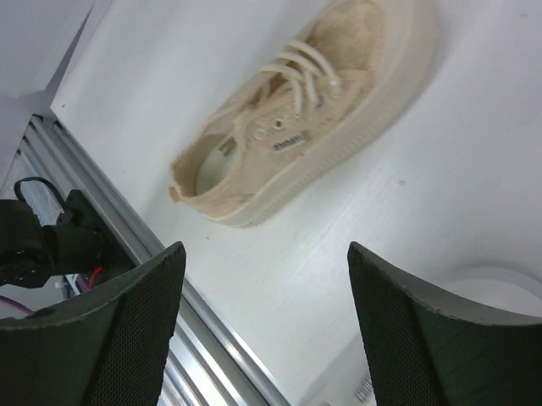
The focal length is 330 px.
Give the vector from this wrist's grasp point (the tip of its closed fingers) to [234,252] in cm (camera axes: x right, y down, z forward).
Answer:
(-3.4, 2.9, 18.6)

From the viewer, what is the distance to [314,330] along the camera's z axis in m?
0.284

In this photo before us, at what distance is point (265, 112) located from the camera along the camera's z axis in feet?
0.806

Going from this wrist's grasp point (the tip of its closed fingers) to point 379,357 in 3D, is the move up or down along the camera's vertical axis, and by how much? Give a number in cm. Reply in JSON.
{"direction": "down", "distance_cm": 2.9}

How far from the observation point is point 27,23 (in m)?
0.462

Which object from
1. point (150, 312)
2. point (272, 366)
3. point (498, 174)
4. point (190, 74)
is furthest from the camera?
point (190, 74)

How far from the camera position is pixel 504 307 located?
0.595 ft

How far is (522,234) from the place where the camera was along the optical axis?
21.5 centimetres

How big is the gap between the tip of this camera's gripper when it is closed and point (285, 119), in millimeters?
127

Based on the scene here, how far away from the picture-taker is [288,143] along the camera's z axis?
0.809 feet

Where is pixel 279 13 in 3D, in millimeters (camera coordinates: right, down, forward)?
(10, -192, 331)

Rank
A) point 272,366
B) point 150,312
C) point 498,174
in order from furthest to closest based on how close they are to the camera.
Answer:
point 272,366, point 498,174, point 150,312

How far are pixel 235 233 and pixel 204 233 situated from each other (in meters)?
0.042

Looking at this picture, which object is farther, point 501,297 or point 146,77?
point 146,77

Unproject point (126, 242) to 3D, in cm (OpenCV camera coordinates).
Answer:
(-18.2, 4.9, 41.9)

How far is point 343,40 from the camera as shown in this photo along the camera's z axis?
0.242 m

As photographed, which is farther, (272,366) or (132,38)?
(132,38)

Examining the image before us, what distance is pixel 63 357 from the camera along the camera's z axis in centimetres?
6.2

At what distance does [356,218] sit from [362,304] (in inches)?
6.09

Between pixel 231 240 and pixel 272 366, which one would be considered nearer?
pixel 272 366

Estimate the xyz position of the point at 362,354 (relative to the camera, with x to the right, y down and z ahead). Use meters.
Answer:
(0.062, 0.102, 0.221)

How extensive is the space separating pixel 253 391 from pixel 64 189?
41.4 centimetres

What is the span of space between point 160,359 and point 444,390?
0.089 meters

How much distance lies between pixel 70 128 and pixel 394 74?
50.0 centimetres

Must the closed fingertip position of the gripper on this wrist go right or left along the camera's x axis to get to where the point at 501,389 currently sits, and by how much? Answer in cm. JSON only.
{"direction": "right", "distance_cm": 4.1}

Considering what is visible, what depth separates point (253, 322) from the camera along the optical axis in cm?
31.7

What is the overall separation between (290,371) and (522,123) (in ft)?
0.868
